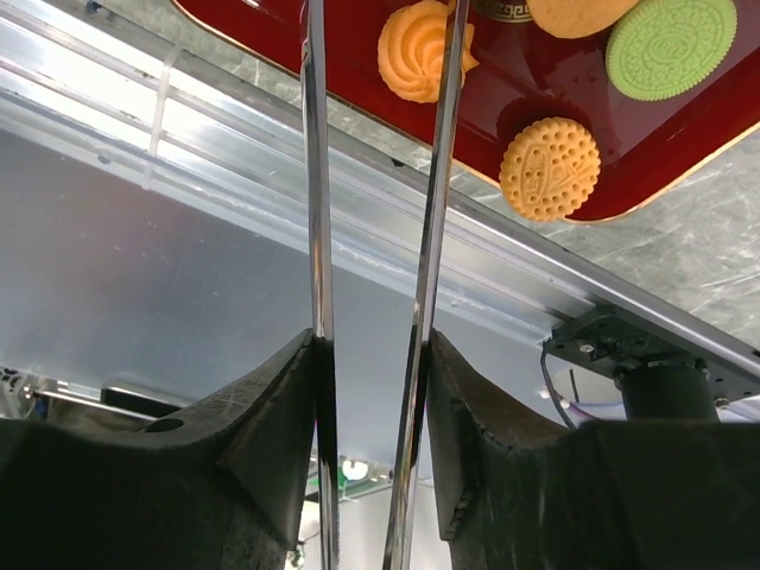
Q1. Quick check: is the dotted orange cookie seen at <550, 165> too wide for fingers that open to 0.08 metres? Yes or no?
A1. No.

Q2. For the green cookie seen at <669, 44> to end up at the orange swirl cookie seen at <410, 46>, does it shift right or left?
A2. Left.

Q3. To reach the red rectangular tray seen at <531, 76>, which way would the green cookie seen at <669, 44> need to slide across the image, right or left?
A3. Left.

Q4. To reach the orange swirl cookie seen at <410, 46> in this image, which way should the dotted orange cookie seen at <550, 165> go vertically?
A4. Up.

Q5. As the frame is displayed, does the dotted orange cookie seen at <550, 165> sit down or up from the red rectangular tray seen at <531, 76>?
A5. Down.

Q6. The direction from the green cookie seen at <669, 44> to the dotted orange cookie seen at <550, 165> in the image: down or up?
A6. Down.

